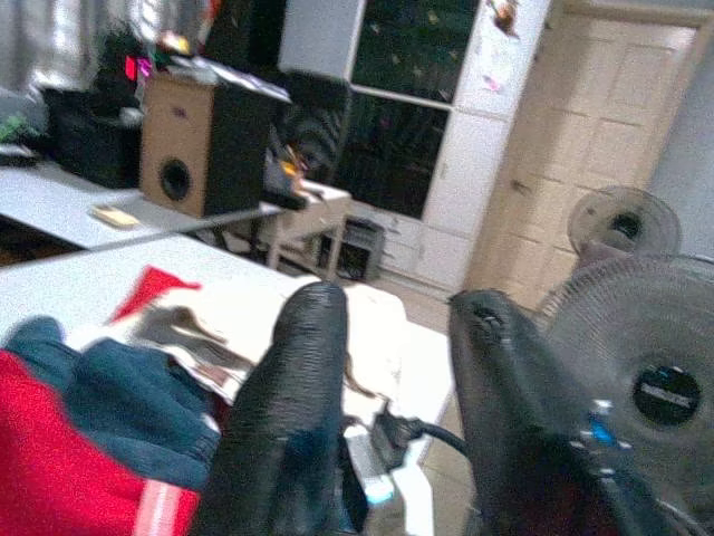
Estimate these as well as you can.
What's the depth of the surface at [203, 179] in this frame (centimetres)? Number only.
Answer: 100.0
The surface at [293, 395] and the surface at [365, 344]: which is further from the camera?
Answer: surface at [365, 344]
Using depth, how far is the surface at [215, 302] from the surface at [203, 179] (centimetres)? Number only.
Answer: 55.7
How much farther from the viewer is the surface at [437, 389] than the surface at [215, 302] (centimetres)? Number only.
Answer: 10.2
Is the surface at [254, 381] more distant from the camera than 9 centimetres?
Answer: nope
Measure how far the surface at [437, 389] and the surface at [365, 344] are from each other. Answer in centimetres. Number only.
Answer: 11.9
What distance separates the surface at [65, 235] from the camera (centimetres)? Number only.
Answer: 84.3
